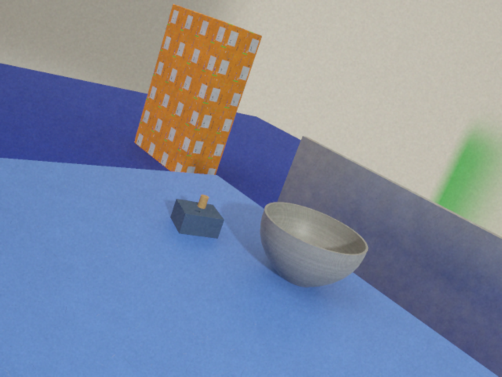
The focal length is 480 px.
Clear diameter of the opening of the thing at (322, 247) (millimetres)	165
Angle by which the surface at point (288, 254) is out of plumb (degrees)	16
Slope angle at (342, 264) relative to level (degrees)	83
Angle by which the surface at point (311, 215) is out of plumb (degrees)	4
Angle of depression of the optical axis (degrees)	16
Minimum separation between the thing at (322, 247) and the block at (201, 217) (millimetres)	67
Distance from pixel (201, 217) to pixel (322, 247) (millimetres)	215
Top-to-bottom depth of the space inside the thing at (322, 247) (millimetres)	89
